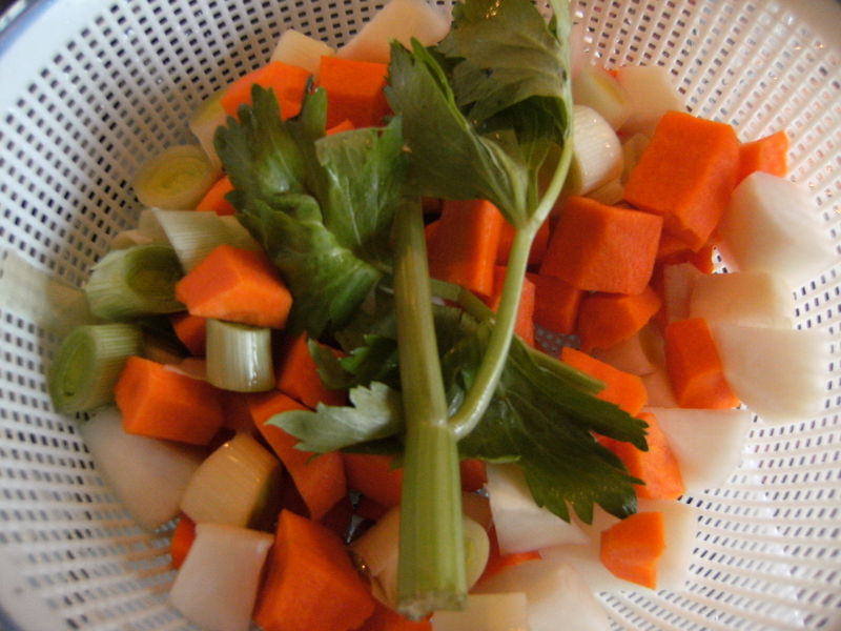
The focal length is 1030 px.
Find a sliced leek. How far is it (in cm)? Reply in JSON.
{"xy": [234, 486], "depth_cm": 20.7}
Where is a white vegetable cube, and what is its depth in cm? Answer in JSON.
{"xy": [776, 369], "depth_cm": 22.7}
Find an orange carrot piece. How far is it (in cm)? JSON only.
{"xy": [686, 176], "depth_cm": 23.5}
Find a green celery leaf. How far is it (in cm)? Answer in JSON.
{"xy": [346, 420], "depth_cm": 19.1}
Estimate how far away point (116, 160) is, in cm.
24.2
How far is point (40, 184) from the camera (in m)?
0.223
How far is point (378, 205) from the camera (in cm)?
20.5
